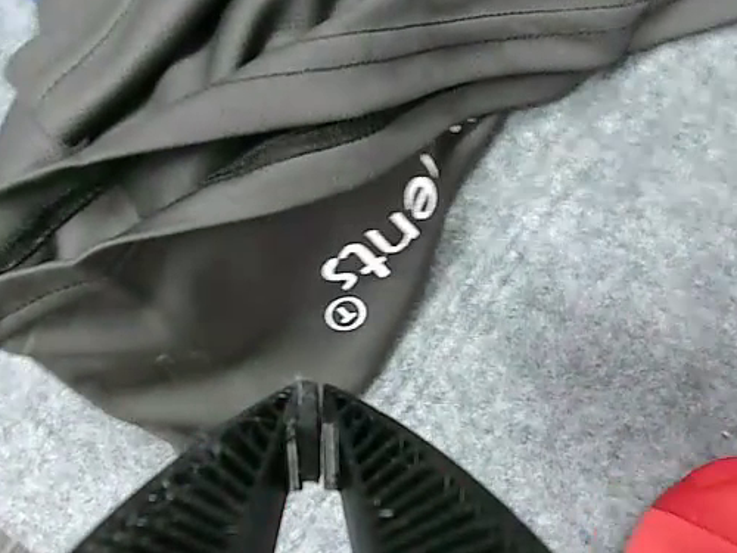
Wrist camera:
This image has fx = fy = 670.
I want to know how far the surface at (226, 441) is from the camera. Measure in mm. Reply in plain English.
Answer: 109 millimeters from the camera.
Report the depth value at the surface at (722, 329). Measure in mm. Reply in plain English.
Answer: Depth: 219 millimeters.
Is the camera more than 300 millimeters away from the surface at (507, 127)?
Answer: no
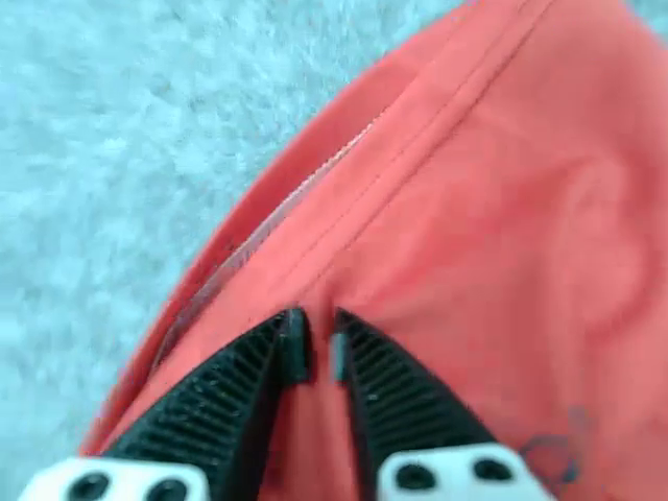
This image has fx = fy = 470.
I want to know how far the surface at (502, 372) is from the camera. Measure in mm. Reply in plain English.
Answer: 140 millimeters from the camera.
Report the depth value at the surface at (477, 253). Measure in mm. Reply in plain English.
Answer: Depth: 143 millimeters.
Is the camera more than 300 millimeters away from the surface at (238, 352)?
Answer: no
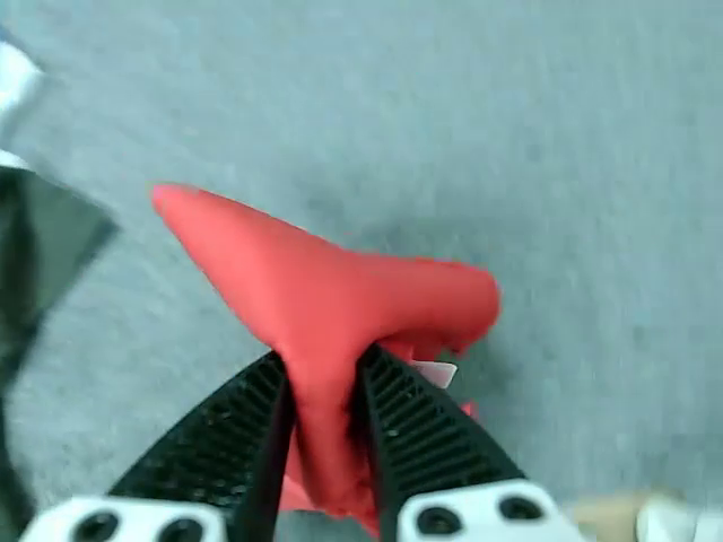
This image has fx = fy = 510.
I want to know how far the surface at (470, 41) is from the camera. Measure in mm. Reply in plain English.
Answer: 389 millimeters from the camera.
Report the depth value at the surface at (687, 237). Measure in mm. Reply in plain English.
Answer: Depth: 362 millimeters.
Is the camera more than 100 millimeters away from the surface at (201, 81)?
Answer: yes
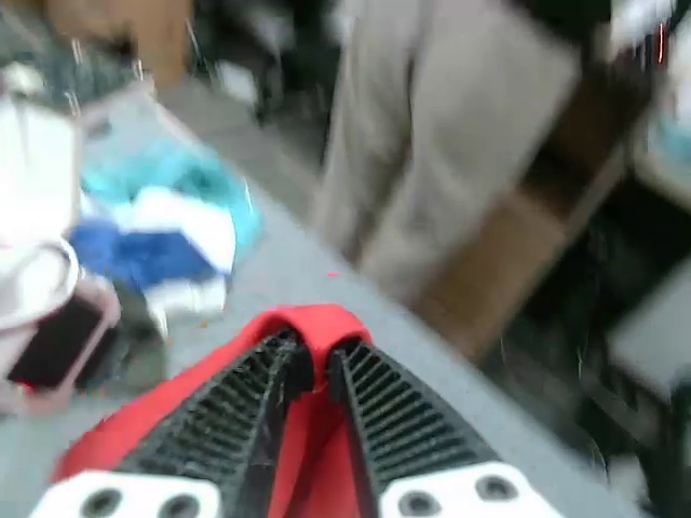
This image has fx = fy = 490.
I want to know how far the surface at (634, 412) is from the camera. Measure in mm. Reply in plain English.
Answer: 1364 millimeters from the camera.
Report the depth value at the surface at (586, 343). Measure in mm. Reply in plain English.
Answer: Depth: 1483 millimeters.
Is the camera more than 40 millimeters away from the surface at (215, 467)?
Answer: yes
